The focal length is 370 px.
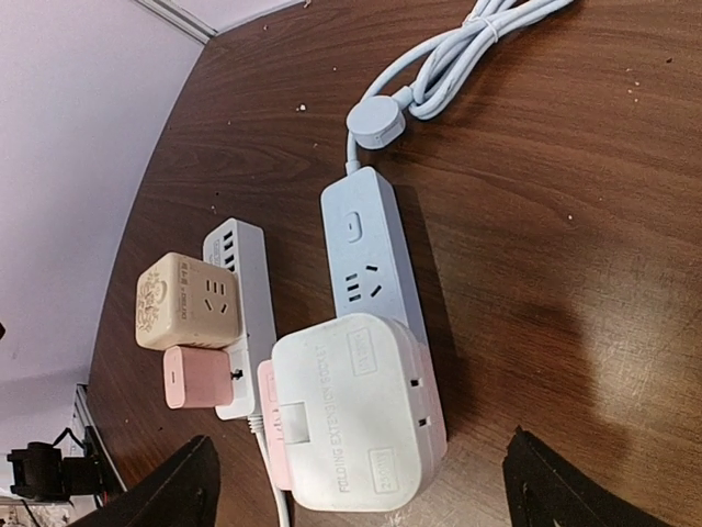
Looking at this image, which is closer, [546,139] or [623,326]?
[623,326]

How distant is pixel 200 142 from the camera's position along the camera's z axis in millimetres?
440

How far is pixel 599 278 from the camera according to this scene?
16.2 cm

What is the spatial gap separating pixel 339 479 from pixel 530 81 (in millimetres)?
243

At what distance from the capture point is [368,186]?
225mm

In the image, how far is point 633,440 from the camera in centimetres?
13.2

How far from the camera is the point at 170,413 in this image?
0.344 m

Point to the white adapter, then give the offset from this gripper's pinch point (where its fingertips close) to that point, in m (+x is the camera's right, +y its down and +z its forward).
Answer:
(357, 412), offset (-0.001, -0.008, 0.017)

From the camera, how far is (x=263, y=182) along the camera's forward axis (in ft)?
1.093

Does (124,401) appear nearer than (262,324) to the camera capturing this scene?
No

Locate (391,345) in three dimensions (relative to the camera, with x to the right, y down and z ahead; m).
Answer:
(0.010, 0.025, 0.109)

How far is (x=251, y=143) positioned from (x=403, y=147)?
0.186 meters

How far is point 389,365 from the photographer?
10.7 cm

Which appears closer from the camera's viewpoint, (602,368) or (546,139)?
(602,368)

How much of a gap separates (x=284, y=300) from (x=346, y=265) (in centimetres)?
8.3

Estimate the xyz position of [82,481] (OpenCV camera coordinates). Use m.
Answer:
(-0.408, 0.328, 0.382)

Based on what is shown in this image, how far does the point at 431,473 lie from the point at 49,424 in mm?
803

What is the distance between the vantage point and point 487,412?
0.179 m
